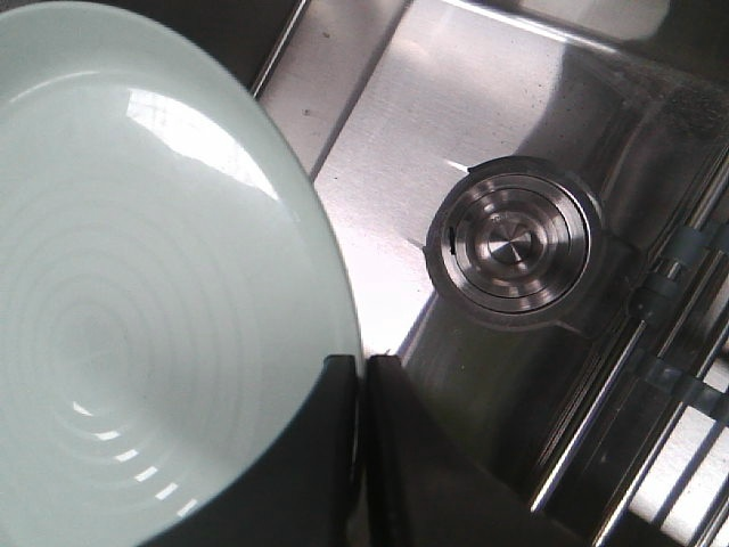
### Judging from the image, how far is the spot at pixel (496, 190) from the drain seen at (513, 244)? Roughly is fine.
~5cm

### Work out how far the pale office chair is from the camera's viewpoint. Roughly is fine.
I don't see the pale office chair anywhere in the frame.

